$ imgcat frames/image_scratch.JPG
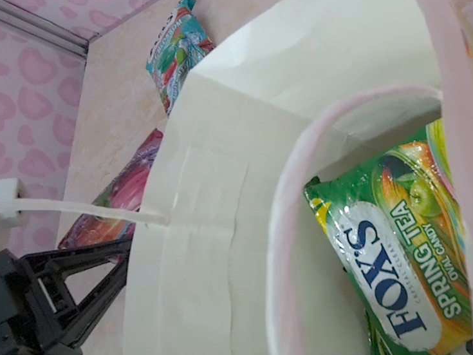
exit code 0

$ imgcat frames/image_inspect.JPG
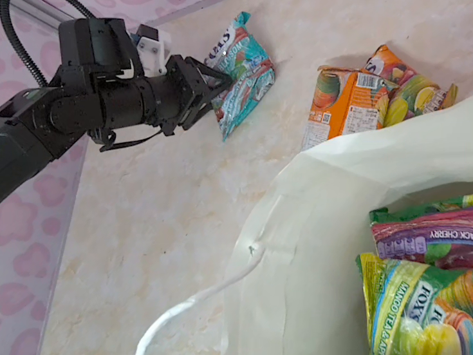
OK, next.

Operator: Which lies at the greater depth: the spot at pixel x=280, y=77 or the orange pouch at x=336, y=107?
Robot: The spot at pixel x=280, y=77
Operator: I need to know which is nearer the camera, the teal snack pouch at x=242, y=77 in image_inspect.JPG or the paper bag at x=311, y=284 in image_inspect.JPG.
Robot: The paper bag
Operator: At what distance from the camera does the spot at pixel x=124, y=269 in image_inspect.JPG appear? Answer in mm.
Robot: 764 millimetres
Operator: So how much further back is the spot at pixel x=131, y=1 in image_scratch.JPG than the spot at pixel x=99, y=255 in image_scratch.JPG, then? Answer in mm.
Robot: 497 millimetres
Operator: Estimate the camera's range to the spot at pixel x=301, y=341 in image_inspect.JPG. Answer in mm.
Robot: 319 millimetres
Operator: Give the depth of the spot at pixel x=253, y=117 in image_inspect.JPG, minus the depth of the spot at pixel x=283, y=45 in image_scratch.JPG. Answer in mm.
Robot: 474 millimetres
